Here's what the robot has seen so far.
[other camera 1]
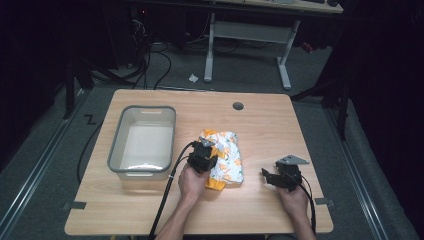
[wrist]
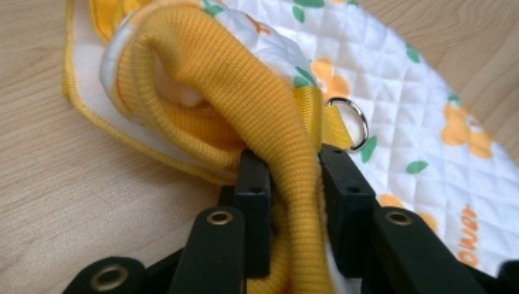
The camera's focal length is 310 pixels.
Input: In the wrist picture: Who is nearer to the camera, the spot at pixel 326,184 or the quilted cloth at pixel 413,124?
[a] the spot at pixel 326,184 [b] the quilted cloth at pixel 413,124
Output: [a]
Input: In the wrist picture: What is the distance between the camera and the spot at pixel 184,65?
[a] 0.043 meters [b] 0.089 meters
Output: [b]
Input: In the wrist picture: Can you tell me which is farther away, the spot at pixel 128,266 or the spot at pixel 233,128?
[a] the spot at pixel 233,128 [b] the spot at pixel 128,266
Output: [a]
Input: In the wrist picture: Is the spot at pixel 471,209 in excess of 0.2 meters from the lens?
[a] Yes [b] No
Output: [b]
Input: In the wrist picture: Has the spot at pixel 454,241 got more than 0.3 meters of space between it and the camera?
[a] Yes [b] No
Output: [b]
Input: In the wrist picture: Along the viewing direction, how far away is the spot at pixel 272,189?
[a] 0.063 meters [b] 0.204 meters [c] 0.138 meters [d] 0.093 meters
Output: [d]
